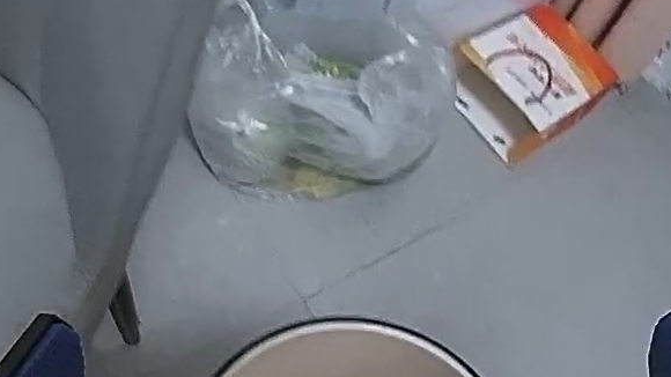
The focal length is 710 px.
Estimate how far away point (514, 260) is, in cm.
108.2
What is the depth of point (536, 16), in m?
1.285
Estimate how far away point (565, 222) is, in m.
1.155
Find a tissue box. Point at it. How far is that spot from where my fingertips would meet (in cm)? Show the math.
Where the fingertips would meet: at (361, 305), depth ≈ 13.1 cm
Tissue box: at (533, 75), depth ≈ 118.8 cm
Forward = object depth - fingertip depth = 118.8 - 13.1 = 105.7 cm
Right of the fingertips ≈ 29.2 cm
Down from the fingertips ≈ -11.0 cm
Straight-line distance = √(forward² + right² + down²) = √(105.7² + 29.2² + (-11.0)²) = 110.2 cm
